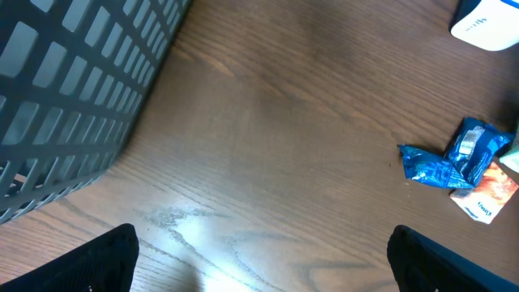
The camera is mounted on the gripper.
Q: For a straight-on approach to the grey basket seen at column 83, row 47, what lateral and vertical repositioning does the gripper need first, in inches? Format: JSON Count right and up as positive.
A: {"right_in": -4.7, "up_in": 2.2}
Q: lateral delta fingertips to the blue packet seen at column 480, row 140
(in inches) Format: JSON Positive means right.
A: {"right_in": 11.8}
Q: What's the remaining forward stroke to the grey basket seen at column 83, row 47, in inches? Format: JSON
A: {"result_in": 4.6}
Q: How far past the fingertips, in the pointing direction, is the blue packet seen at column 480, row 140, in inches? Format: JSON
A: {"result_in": 10.0}
